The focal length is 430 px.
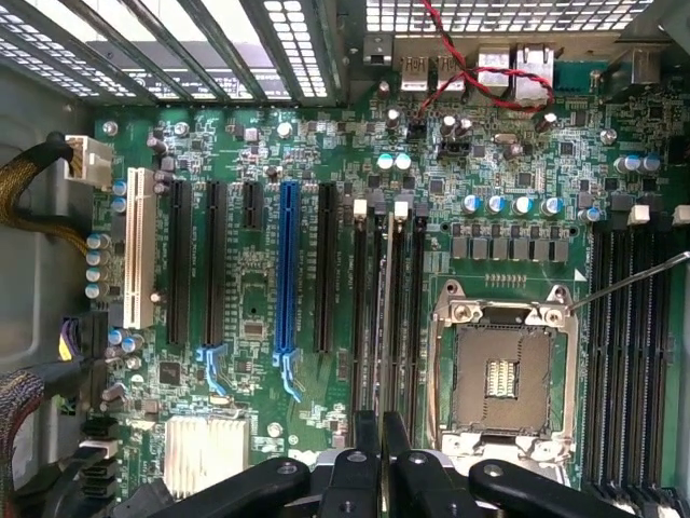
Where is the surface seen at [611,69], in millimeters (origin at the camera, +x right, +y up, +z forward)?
(134, 97, 210)

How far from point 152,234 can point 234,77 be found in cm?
9.6

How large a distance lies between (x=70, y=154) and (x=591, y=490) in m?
0.306

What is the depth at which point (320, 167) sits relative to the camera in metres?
0.232

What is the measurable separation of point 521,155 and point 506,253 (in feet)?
0.171

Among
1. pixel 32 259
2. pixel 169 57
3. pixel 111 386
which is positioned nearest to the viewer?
pixel 169 57

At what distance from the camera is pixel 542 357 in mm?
223

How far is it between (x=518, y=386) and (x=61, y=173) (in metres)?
0.271

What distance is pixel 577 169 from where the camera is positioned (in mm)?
222

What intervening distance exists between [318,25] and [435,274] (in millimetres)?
133

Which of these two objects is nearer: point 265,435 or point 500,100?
point 500,100

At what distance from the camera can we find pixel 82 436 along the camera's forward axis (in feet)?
0.775

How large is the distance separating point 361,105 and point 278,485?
0.635ft

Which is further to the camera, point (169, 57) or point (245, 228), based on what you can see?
point (245, 228)

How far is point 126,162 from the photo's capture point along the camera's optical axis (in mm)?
239

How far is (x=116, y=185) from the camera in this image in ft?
0.759

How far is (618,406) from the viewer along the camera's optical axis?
21.8cm

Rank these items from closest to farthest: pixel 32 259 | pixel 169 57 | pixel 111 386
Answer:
pixel 169 57 < pixel 32 259 < pixel 111 386

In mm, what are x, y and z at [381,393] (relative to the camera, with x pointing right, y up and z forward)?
(20, -68, 224)

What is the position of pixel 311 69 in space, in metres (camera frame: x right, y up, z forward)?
(-0.015, 0.086, 0.186)

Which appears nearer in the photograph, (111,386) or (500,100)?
(500,100)

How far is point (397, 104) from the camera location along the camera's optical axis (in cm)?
22.8

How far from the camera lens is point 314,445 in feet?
0.768
